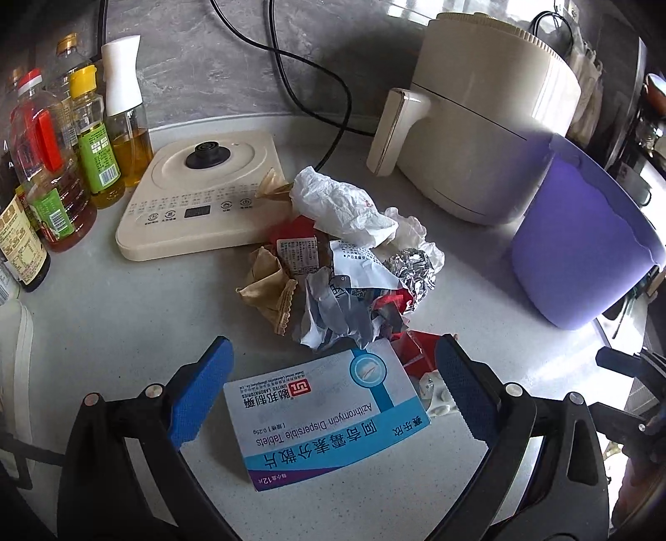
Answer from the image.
What's the camera depth reading for the spot at (126, 196)?
24.5 centimeters
Give me the range from the camera to the spot at (189, 154).
26.7 centimeters
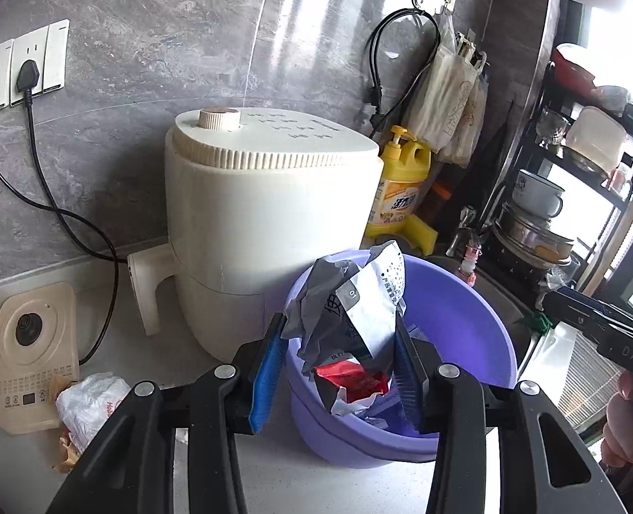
What's the camera depth reading for the spot at (214, 290)?
23.0 centimeters
Give me the range from the camera to the spot at (296, 232).
21.8 centimeters
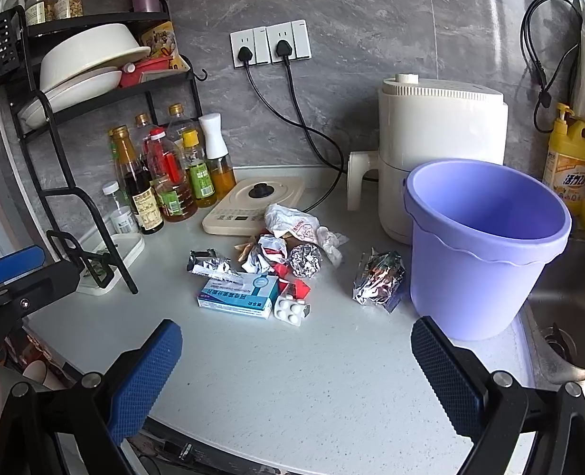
What's the camera depth reading for the spot at (176, 389)?
29.6 centimeters
Give me the range from the camera to the spot at (238, 33).
52.1 centimeters
